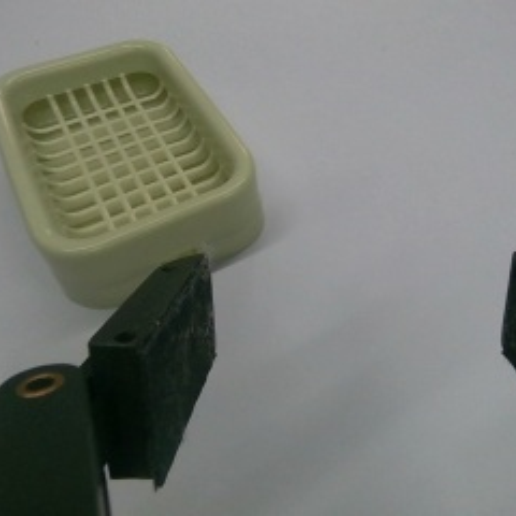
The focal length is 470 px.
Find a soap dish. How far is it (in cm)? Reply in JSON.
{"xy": [125, 155], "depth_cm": 20.6}
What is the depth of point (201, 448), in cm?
15.1
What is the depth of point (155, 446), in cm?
7.2
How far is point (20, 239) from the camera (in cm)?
19.8
